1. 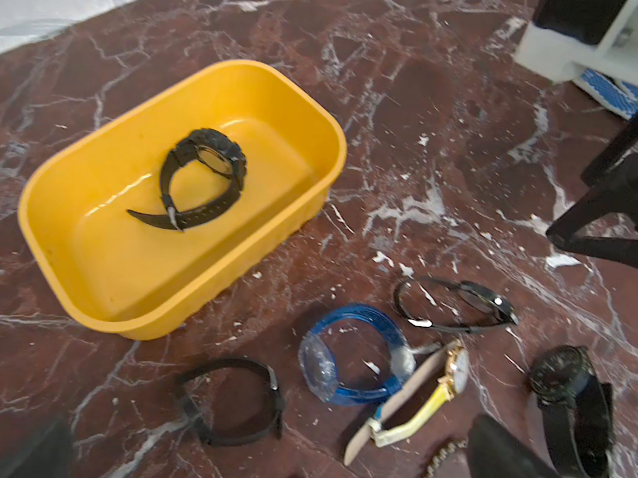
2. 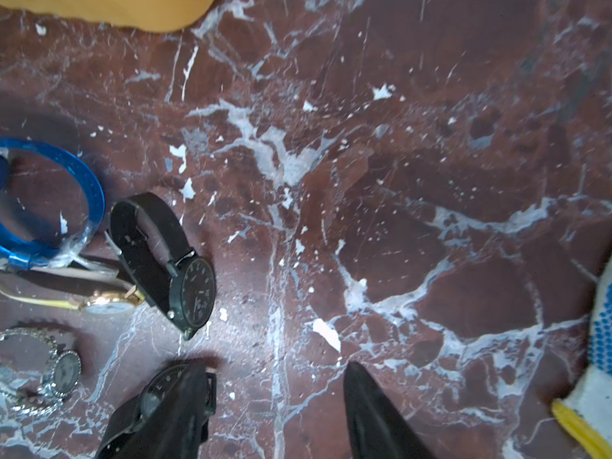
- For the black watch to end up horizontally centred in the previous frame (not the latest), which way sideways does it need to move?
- left
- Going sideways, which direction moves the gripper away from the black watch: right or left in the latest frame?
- right
